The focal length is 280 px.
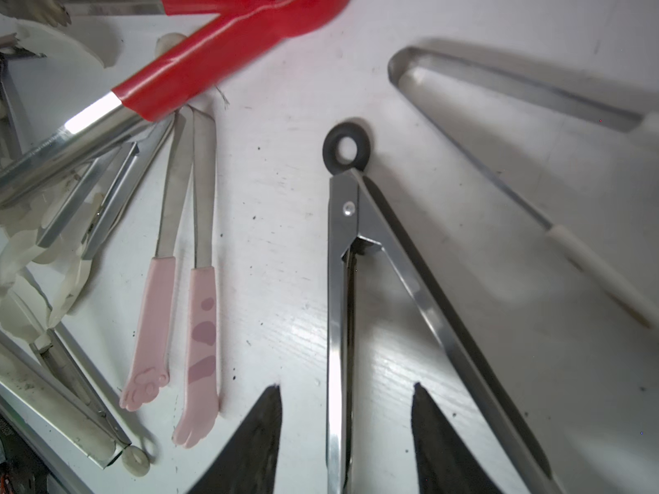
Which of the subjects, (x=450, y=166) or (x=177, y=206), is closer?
(x=450, y=166)

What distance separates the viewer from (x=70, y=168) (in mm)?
176

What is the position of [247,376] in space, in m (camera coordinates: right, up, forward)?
(-0.048, -0.073, 0.170)

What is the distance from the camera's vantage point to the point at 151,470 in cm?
22.8

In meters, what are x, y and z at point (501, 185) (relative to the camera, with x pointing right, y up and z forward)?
(0.065, 0.022, 0.101)

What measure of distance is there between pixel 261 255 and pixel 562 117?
0.465 feet

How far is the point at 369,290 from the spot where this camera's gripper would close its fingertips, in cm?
4.8

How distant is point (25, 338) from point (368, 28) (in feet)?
1.21

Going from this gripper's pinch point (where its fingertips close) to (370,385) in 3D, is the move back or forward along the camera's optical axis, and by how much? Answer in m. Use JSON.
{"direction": "forward", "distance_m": 0.038}

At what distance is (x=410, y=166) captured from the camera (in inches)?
4.56

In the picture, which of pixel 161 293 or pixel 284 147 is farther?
pixel 161 293

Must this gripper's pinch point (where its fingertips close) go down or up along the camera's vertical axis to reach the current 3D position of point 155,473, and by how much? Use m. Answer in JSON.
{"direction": "down", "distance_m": 0.116}

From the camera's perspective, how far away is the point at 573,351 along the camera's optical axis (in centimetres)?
9.6

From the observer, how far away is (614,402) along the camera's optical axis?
3.61 inches

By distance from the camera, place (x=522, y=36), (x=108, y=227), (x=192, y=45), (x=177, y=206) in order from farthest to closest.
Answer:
(x=108, y=227), (x=177, y=206), (x=192, y=45), (x=522, y=36)

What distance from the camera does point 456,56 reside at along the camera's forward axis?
0.10 meters

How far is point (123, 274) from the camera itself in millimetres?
221

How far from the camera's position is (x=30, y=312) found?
0.934 feet

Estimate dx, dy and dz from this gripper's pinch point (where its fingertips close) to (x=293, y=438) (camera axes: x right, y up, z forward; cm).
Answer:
(-2.5, -5.1, 6.3)

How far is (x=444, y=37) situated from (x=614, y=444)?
0.15m

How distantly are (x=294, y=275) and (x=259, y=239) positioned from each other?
0.093 feet

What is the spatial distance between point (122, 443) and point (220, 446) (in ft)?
0.30

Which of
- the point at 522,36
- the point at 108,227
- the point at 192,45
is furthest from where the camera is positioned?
the point at 108,227

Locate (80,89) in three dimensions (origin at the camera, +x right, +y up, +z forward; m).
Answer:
(-0.195, 0.115, 0.226)

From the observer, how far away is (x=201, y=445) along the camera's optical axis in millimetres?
197

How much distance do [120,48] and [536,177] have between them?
10.44 inches

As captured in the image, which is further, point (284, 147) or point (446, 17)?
point (284, 147)
